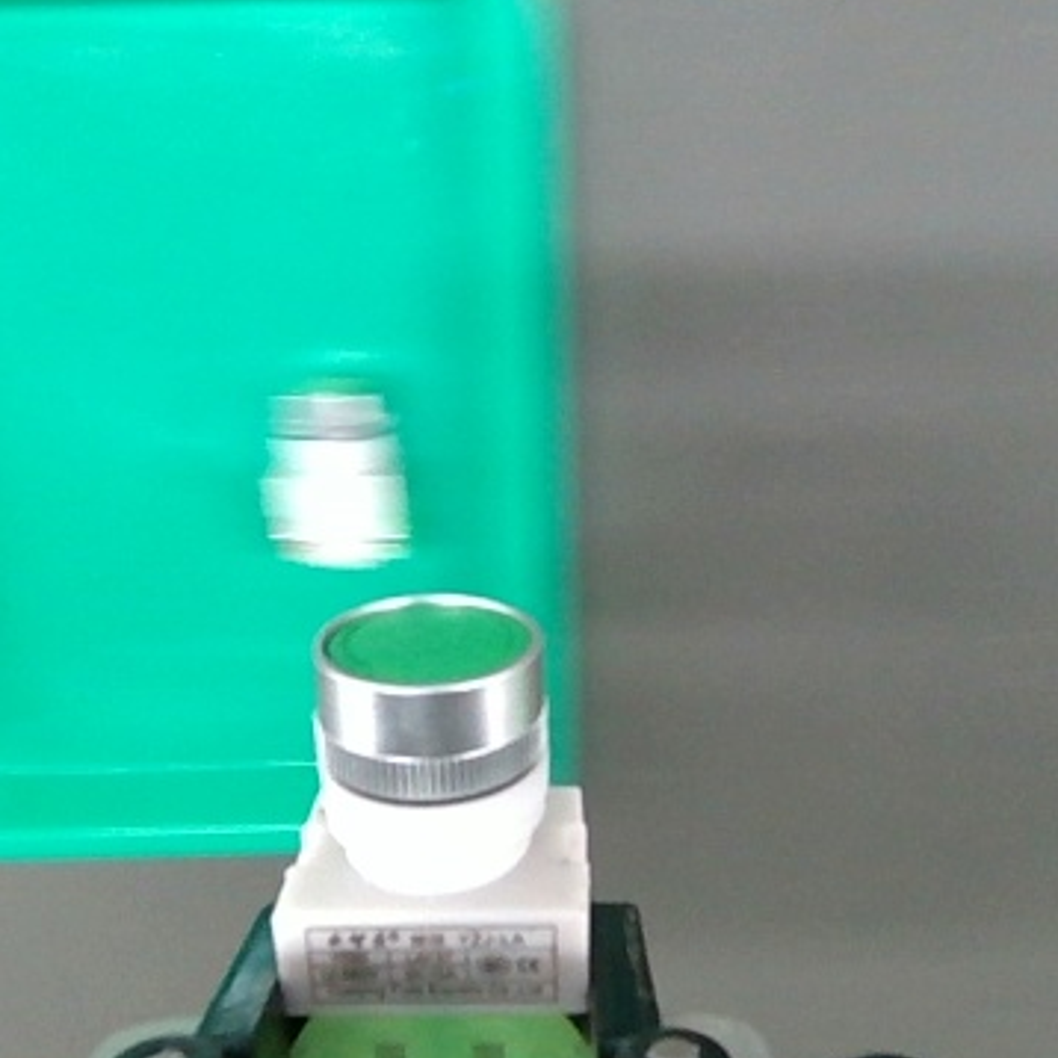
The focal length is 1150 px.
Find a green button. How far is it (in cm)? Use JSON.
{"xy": [418, 645], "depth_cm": 15.0}
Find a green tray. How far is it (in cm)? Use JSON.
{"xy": [51, 187], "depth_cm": 37.7}
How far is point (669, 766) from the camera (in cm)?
47.8
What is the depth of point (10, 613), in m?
0.44
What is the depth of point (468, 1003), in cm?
14.2
